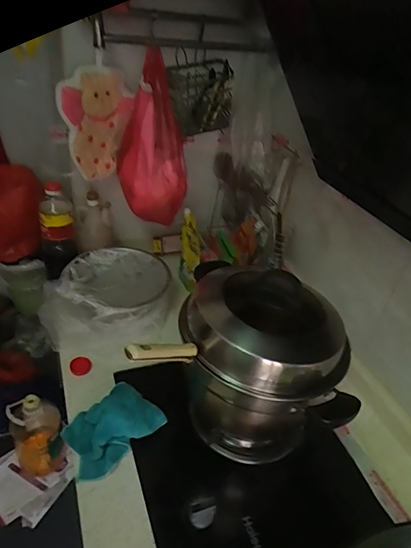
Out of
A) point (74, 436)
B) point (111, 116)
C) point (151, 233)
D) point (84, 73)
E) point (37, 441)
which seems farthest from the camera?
point (37, 441)

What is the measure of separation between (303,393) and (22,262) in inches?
47.48

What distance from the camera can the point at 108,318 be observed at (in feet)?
2.842

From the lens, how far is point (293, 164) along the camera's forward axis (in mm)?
989

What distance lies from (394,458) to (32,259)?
124.4cm

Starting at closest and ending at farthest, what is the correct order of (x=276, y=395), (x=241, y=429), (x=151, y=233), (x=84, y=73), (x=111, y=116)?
(x=276, y=395)
(x=241, y=429)
(x=84, y=73)
(x=111, y=116)
(x=151, y=233)

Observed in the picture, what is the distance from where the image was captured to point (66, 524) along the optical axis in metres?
1.300

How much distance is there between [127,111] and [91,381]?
2.111 ft

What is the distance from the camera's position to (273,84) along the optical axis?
99.4 cm

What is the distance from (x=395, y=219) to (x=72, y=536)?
53.81 inches

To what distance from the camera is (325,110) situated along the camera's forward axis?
1.001 m

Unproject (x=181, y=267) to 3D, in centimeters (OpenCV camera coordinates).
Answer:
(-6.6, -1.7, 110.9)

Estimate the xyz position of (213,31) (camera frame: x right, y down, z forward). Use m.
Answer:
(0.019, -0.579, 0.948)

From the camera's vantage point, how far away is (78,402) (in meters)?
0.772

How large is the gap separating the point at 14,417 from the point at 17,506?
344 millimetres

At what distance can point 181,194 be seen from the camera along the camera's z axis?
0.991 m

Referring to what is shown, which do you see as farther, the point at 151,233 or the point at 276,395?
the point at 151,233

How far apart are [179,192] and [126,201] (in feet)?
0.599

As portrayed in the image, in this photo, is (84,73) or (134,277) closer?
(84,73)

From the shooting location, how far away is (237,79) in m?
0.968

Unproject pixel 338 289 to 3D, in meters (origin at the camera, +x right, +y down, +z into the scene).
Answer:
(0.298, 0.035, 0.891)

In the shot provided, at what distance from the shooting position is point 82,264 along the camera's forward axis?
986 mm
